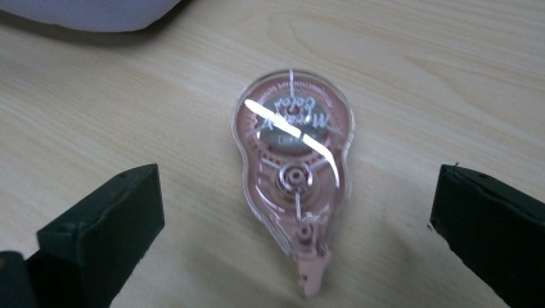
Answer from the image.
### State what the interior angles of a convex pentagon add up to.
The interior angles of a convex pentagon add up to 540 degrees.

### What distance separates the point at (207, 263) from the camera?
The point at (207, 263) sits about 0.107m away.

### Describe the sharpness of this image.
The image is somewhat soft and grainy, so the small lettering is hard to read.

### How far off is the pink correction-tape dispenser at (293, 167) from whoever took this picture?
Estimated at 0.109m.

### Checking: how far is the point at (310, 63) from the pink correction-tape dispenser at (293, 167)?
It comes to 0.070m.

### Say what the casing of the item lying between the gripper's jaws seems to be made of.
It seems to be made of clear, shiny plastic.

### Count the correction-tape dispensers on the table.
Just one

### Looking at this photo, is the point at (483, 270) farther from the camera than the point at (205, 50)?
No.

